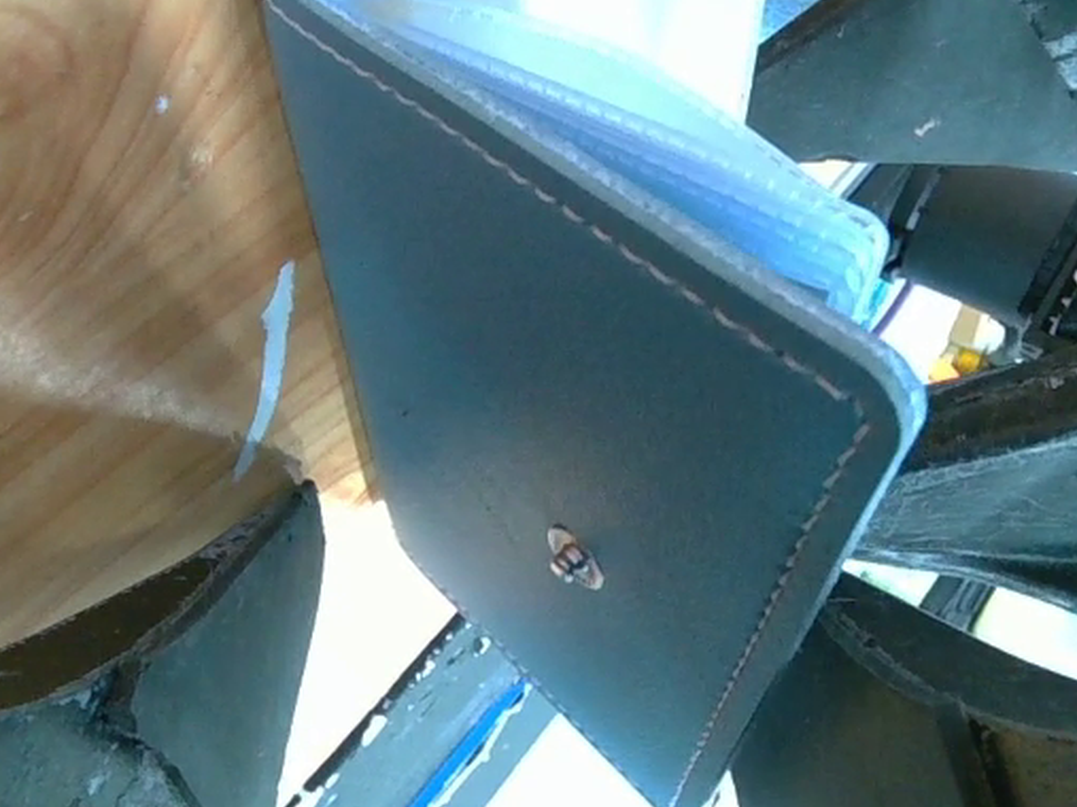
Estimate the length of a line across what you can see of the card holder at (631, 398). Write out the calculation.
Real span ≈ 8.1 cm
Opposite edges: (275, 59), (815, 613)
Span in pixels = √((815 − 275)² + (613 − 59)²) = 774 px
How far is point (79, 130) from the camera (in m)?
0.09
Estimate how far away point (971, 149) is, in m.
0.15
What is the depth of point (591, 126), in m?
0.09
